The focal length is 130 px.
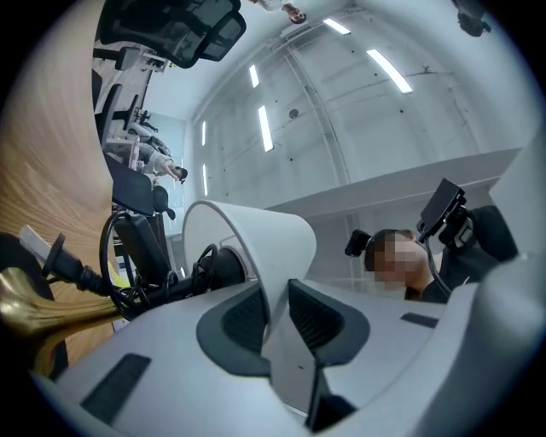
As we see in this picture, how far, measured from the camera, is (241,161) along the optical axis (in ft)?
13.476

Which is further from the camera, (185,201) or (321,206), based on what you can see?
(185,201)

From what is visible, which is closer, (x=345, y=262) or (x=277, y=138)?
(x=345, y=262)

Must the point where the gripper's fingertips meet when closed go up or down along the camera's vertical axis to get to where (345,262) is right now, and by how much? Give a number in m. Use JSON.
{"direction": "down", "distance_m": 0.806}

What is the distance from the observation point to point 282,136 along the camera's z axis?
10.092ft

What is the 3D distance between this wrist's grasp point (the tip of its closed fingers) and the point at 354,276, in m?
2.638

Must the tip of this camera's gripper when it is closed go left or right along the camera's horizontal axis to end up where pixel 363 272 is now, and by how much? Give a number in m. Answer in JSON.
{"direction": "right", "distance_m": 1.570}

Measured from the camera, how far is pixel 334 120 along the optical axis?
2.127m

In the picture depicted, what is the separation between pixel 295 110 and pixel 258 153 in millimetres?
1844

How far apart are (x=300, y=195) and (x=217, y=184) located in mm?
3742

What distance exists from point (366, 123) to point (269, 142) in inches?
76.86

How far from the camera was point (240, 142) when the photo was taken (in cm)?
409.5

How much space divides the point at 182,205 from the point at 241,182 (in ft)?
8.849

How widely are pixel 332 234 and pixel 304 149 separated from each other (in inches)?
78.29

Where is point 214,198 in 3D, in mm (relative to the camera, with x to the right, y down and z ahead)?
(-2541, -799, 5137)

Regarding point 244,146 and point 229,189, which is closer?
point 244,146

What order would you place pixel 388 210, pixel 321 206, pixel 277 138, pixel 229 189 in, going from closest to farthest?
pixel 321 206 < pixel 388 210 < pixel 277 138 < pixel 229 189

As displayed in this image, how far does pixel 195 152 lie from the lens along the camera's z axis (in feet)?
17.338

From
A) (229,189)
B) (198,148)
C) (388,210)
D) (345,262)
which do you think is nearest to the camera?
(388,210)

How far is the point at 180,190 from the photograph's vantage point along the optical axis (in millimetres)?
4478

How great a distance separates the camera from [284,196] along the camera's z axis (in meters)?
3.216

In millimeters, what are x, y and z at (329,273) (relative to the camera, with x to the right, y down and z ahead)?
(1167, 1194, 2478)

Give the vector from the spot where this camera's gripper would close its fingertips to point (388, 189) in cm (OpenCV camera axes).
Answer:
(92.6, -27.8, 73.1)

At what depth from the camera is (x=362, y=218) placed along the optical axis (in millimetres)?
2001

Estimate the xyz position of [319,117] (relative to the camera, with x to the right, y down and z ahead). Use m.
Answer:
(0.976, -2.176, 2.304)

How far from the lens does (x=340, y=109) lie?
6.612ft

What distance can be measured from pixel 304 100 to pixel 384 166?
8.171ft
